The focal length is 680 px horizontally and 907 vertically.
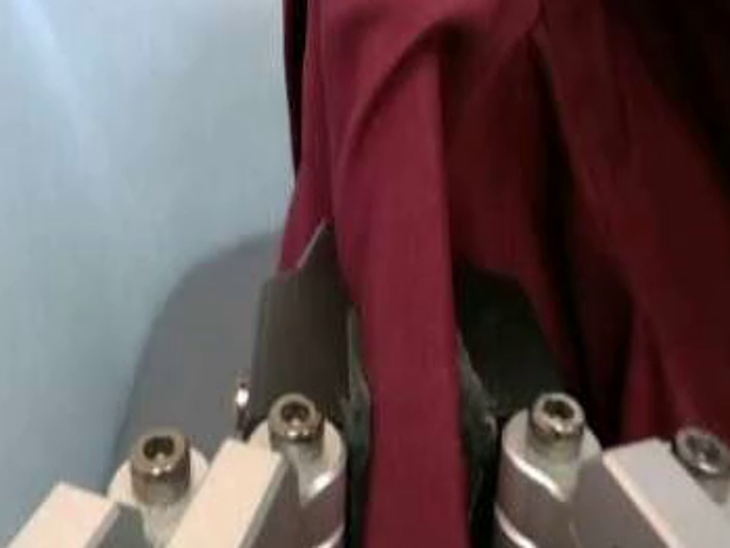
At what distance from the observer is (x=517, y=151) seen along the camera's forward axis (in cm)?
13.9

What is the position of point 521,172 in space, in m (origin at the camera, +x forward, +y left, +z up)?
(0.140, -0.031, 0.015)

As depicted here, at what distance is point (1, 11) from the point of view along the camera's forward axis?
58.4 centimetres

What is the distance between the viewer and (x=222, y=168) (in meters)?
0.706

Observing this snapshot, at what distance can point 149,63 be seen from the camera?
0.643 meters

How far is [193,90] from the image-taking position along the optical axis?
658 mm

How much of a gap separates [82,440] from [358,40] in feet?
1.853

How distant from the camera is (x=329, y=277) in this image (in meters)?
0.118

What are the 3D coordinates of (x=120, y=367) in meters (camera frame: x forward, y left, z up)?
(0.672, 0.251, -0.072)

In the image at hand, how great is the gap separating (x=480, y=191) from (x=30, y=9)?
60.1 centimetres

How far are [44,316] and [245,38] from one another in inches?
10.43

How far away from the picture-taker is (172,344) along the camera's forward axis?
0.697m

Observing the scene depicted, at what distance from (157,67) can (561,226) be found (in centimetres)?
57.3

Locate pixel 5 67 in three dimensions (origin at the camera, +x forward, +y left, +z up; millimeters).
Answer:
(579, 323, 138)

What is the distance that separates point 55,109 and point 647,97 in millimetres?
609

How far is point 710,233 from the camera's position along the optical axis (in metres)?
0.155

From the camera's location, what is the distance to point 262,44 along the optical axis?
0.633 meters
